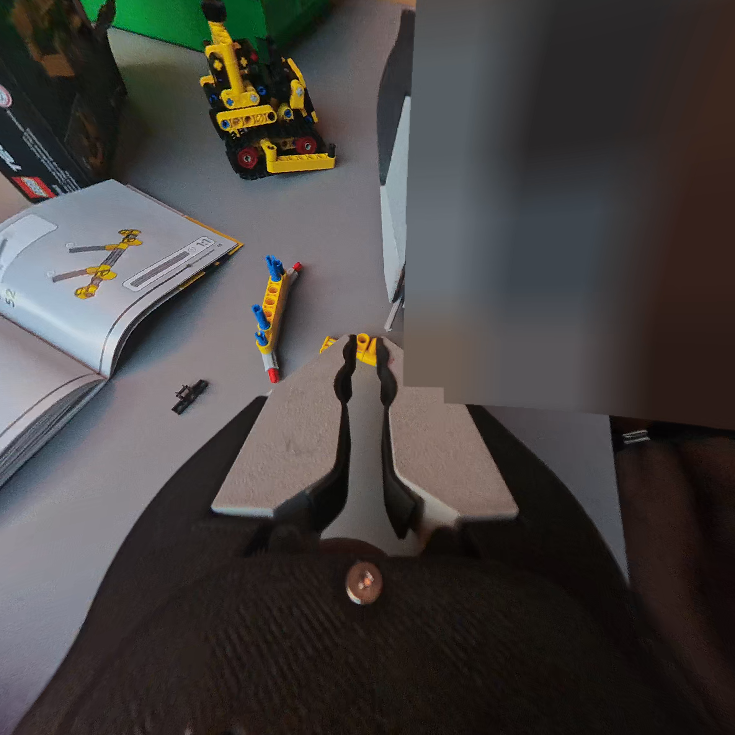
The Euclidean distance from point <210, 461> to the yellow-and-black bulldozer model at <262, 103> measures 260 millimetres.
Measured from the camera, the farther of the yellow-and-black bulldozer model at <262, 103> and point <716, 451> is the yellow-and-black bulldozer model at <262, 103>.
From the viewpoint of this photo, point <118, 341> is 161 millimetres away.
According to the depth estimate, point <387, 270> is 187 millimetres from the camera.
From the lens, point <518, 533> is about 60 millimetres away.
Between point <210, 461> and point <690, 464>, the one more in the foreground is point <210, 461>.
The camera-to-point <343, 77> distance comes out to 311 millimetres.
